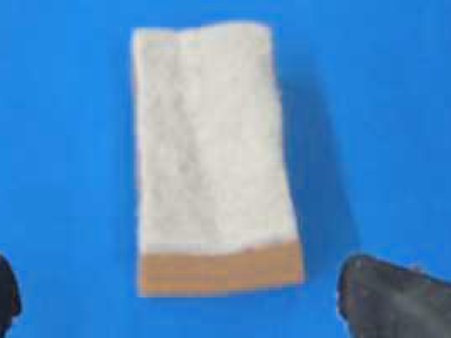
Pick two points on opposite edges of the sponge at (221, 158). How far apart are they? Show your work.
Physical size ~ 5.2 cm
Edge pixels: (136, 164), (283, 154)
Size in the image = sqrt((283 - 136)**2 + (164 - 154)**2) = 147 px
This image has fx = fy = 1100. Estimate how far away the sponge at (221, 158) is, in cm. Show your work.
Depth = focal length * physical size / size in the image = 1100 * 5.2 / 147 = 38.9 cm
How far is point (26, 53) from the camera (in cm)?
46.2
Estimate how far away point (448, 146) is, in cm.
42.3
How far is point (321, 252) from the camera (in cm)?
39.7
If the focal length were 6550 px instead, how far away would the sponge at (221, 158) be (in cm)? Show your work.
Depth = focal length * physical size / size in the image = 6550 * 5.2 / 147 = 231.7 cm
